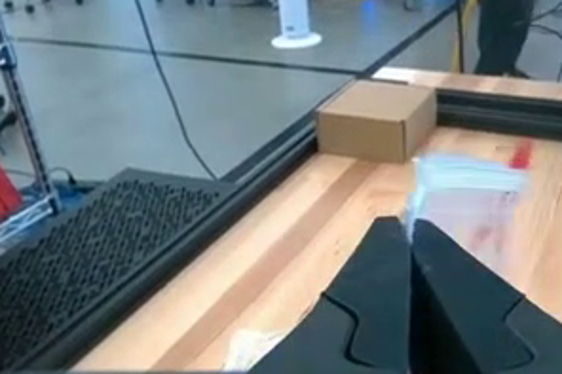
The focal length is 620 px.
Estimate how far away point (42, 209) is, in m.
1.286
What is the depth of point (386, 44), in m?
3.585
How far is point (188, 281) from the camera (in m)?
0.507
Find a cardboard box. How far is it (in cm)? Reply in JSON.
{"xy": [378, 118], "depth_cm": 65.8}
